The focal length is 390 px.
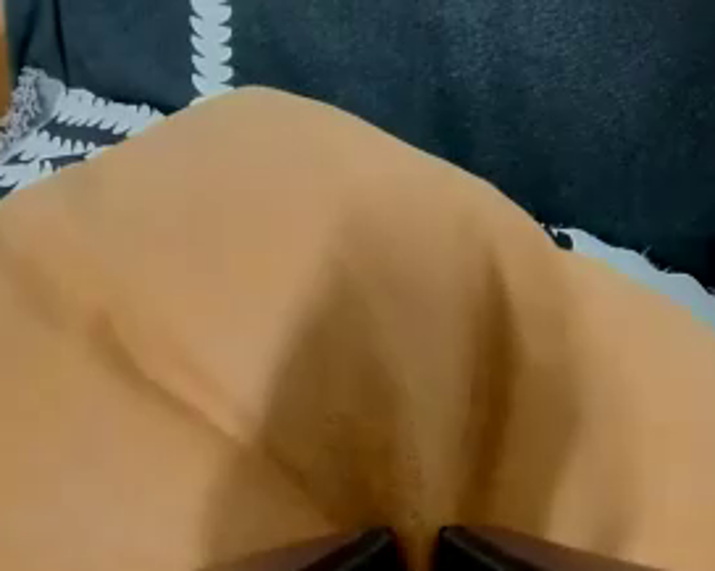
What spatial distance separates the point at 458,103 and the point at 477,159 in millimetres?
47

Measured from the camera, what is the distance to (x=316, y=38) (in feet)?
1.002

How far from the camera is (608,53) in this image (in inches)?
9.51

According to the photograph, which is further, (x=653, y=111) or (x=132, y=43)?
(x=132, y=43)

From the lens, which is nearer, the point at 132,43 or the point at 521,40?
the point at 521,40

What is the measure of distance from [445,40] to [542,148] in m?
0.112

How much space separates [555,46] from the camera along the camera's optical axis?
0.253m

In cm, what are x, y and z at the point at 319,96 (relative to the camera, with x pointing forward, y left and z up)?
(33.1, 3.4, 16.1)

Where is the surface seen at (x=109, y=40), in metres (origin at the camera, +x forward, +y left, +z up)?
(0.353, 0.253, 0.252)

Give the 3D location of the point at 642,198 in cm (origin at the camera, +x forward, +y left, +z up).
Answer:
(28.4, -23.4, 7.9)

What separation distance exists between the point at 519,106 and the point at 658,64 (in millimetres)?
111

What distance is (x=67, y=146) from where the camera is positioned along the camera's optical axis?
374mm

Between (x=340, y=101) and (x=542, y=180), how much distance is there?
181mm

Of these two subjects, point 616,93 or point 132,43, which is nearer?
point 616,93

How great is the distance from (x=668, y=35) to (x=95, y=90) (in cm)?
53.4

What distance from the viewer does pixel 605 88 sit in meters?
0.253

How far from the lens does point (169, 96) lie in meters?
0.372

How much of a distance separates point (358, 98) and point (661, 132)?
0.242 metres

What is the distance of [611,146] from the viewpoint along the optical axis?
0.273 meters

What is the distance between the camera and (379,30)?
0.947 ft

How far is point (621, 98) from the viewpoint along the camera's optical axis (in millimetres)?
253
